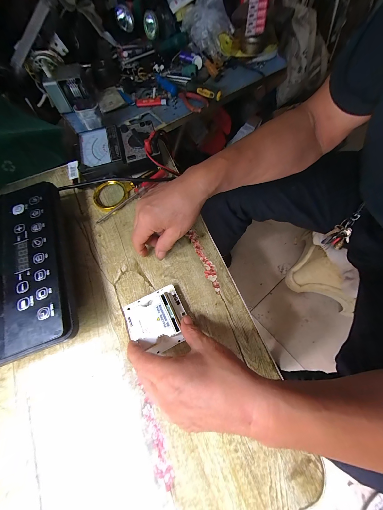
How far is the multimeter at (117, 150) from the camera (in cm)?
40.9
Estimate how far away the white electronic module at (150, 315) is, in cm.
28.2
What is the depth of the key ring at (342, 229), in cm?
45.0
